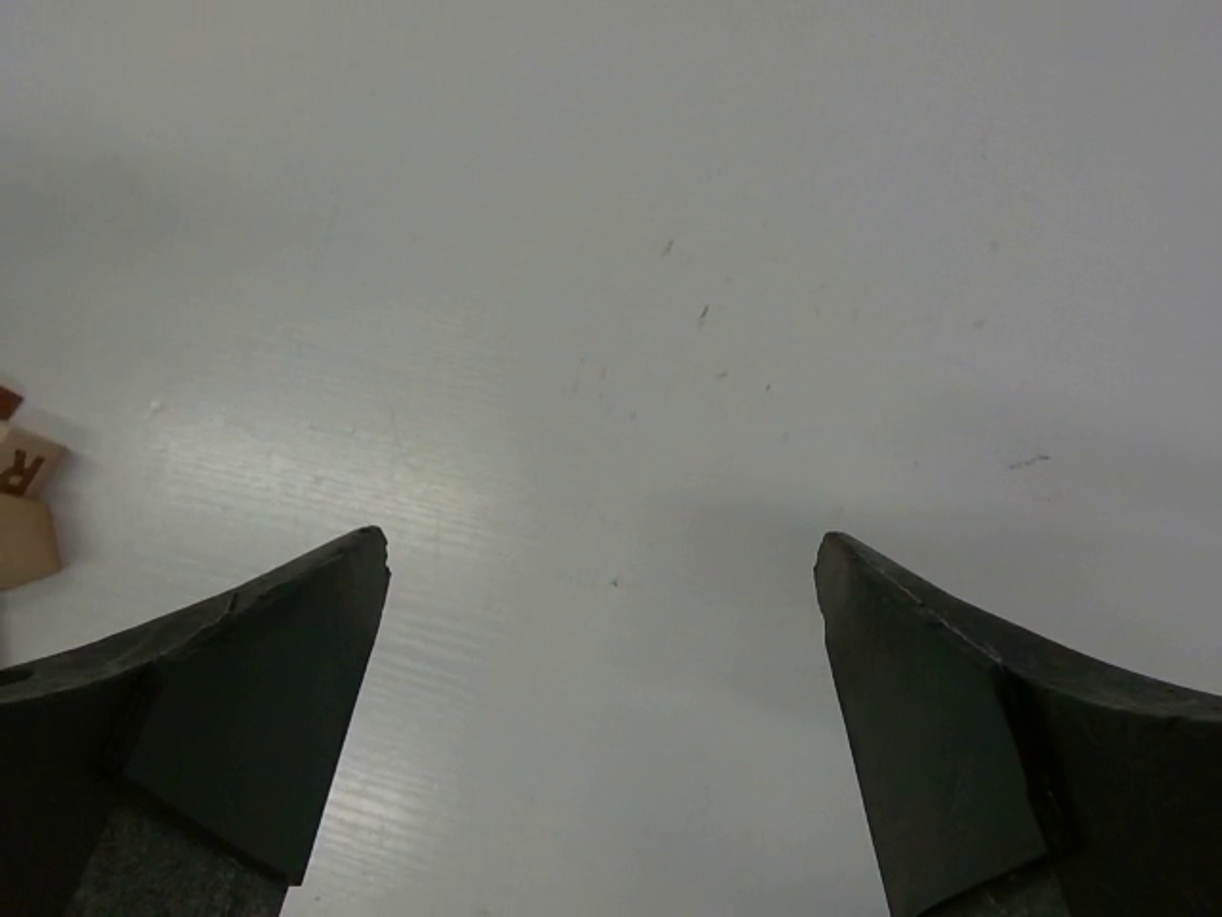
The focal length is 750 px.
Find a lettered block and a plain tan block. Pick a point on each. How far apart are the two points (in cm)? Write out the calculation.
Lettered block: pixel (31, 457), depth ≈ 30.3 cm
Plain tan block: pixel (27, 526), depth ≈ 29.6 cm
Gap across the image ≈ 2.8 cm
Depth gap = 30.3 - 29.6 = 0.7 cm
Straight-line distance = √(gap across the image² + depth gap²) = √(2.8² + 0.7²) = 2.9 cm
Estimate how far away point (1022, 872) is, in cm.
7.2
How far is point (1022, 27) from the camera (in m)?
0.366
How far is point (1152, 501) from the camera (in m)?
0.308
